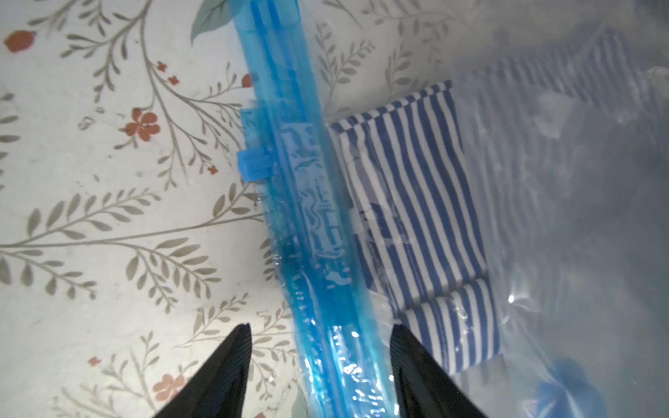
To be in line with the small blue slider @ (251, 166), the fingertips should slide 3.6 cm to the left.
The up/down move of the end effector in its own frame that lines it up with the small blue slider @ (251, 166) is 5.4 cm up.
The small blue slider @ (251, 166) lies ahead of the gripper tips, along the gripper axis, by 4.5 cm.
